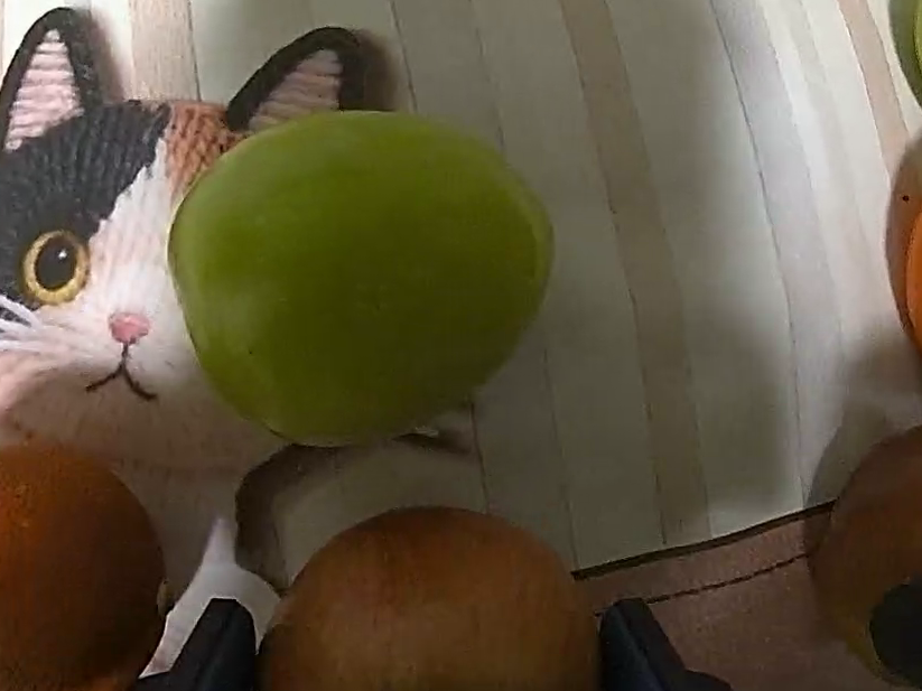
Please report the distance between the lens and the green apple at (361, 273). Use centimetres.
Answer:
Estimated at 8.9 centimetres.
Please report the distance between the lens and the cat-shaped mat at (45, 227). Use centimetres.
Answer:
Estimated at 12.9 centimetres.
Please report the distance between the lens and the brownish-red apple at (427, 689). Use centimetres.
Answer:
Estimated at 8.6 centimetres.
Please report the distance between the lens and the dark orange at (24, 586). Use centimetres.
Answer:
Estimated at 9.2 centimetres.
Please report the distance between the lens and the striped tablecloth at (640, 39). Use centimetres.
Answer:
Estimated at 13.2 centimetres.
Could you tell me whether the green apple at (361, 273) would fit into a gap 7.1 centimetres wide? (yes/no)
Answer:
Yes.
